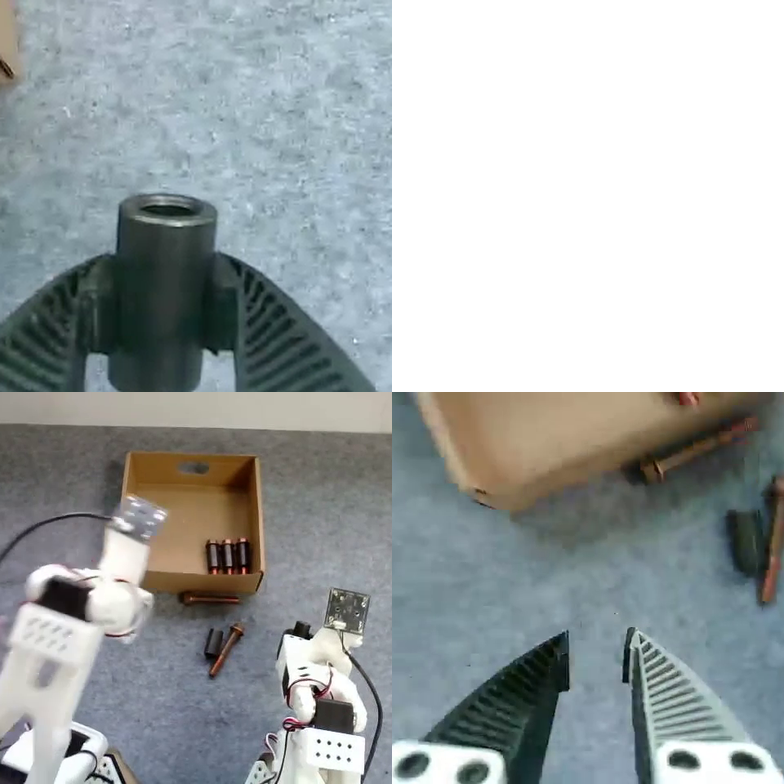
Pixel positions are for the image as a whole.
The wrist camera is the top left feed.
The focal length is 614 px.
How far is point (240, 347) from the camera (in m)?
0.099
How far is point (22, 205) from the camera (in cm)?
18.1
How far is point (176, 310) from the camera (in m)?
0.115
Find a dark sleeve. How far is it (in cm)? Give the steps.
Position in the image: (167, 293)
Opposite edges: (115, 293), (205, 301)
Size in pixels = √((205 − 115)² + (301 − 293)²) = 90 px
Real size ≈ 1.7 cm
Depth = focal length × real size / size in pixels = 614 × 1.7 / 90 = 11.6 cm
